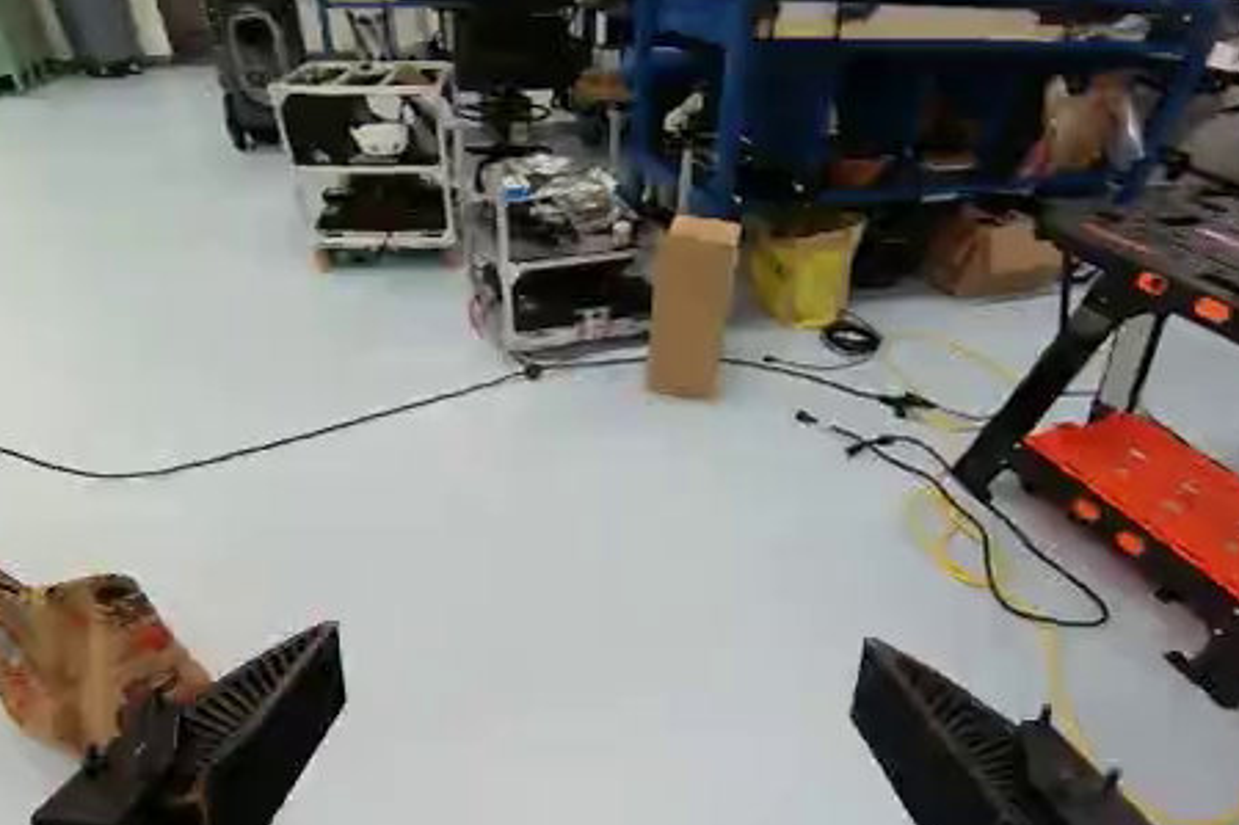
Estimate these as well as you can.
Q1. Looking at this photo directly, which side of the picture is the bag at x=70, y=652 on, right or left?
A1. Left

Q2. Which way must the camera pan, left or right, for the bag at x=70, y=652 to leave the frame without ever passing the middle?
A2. Right

